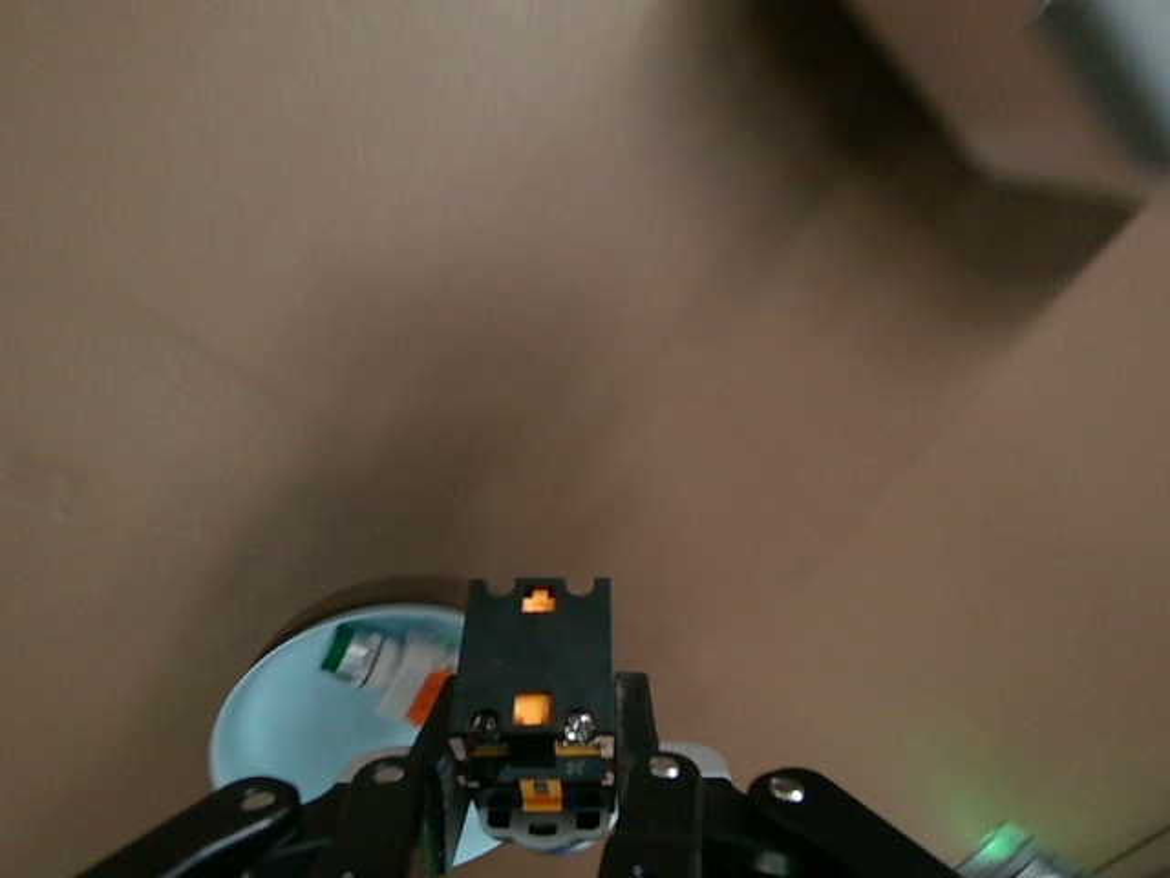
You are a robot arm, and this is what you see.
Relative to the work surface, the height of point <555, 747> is 9.2 inches.
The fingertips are 7.7 inches off the work surface.
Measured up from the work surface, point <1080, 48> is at 5.9 inches.
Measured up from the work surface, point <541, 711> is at 9.0 inches.
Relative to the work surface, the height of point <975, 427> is 0.0 inches.
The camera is 12.9 inches above the work surface.
